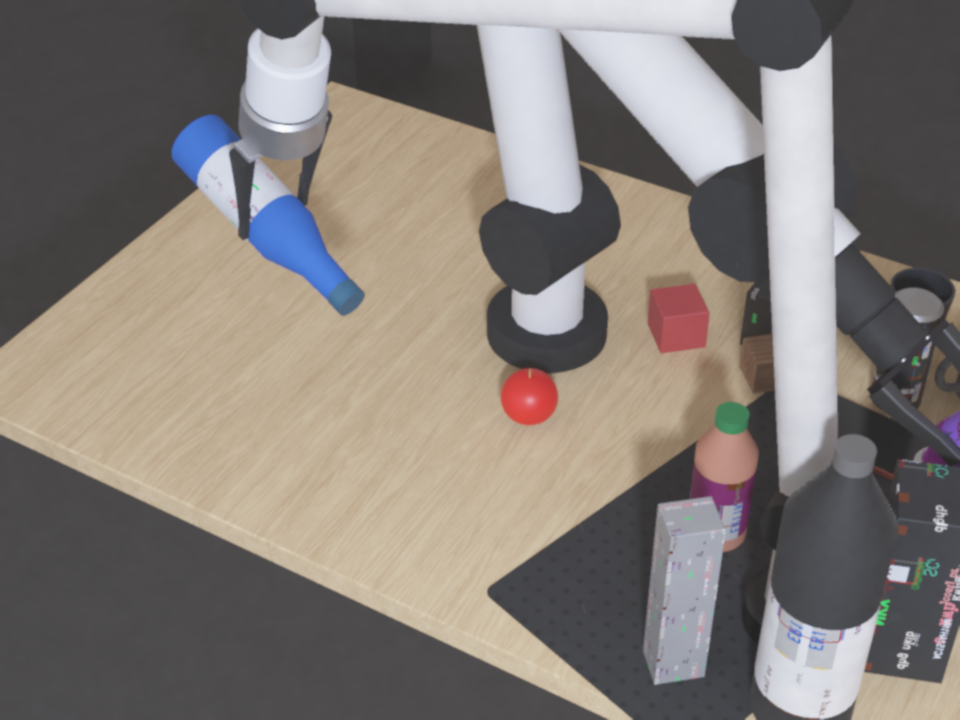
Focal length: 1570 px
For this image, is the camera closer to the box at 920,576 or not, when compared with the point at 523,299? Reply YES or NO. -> YES
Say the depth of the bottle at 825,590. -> The bottle at 825,590 is at a depth of 1.2 meters.
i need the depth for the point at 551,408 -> The depth of the point at 551,408 is 1.6 meters.
